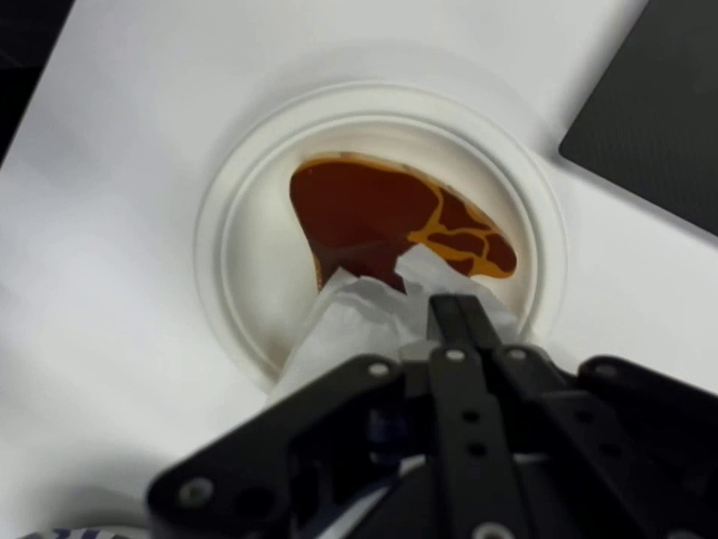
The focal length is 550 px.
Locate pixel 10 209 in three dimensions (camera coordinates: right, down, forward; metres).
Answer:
(-0.156, -0.027, 0.244)

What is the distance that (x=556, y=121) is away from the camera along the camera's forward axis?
215mm

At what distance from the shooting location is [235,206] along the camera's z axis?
9.25 inches

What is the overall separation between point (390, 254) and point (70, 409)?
0.186 m

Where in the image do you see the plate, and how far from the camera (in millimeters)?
(256, 232), 242 millimeters

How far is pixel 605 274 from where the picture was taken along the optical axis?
0.236 metres

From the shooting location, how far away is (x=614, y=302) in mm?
240

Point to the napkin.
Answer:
(348, 329)

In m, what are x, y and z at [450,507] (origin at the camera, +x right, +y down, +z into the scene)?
(0.012, 0.032, 0.074)

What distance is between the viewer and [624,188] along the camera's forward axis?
0.221 m

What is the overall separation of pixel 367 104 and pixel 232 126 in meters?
0.056

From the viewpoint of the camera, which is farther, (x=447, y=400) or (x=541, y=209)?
(x=541, y=209)

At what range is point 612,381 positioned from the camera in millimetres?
116

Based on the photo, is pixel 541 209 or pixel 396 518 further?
pixel 541 209

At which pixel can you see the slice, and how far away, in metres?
[357, 209], 0.232 metres

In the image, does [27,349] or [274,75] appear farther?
[27,349]

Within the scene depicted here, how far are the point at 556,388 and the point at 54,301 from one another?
0.776 feet

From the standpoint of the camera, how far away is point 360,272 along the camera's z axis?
0.240 metres

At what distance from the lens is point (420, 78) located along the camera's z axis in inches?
8.35

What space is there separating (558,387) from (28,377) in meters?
0.267
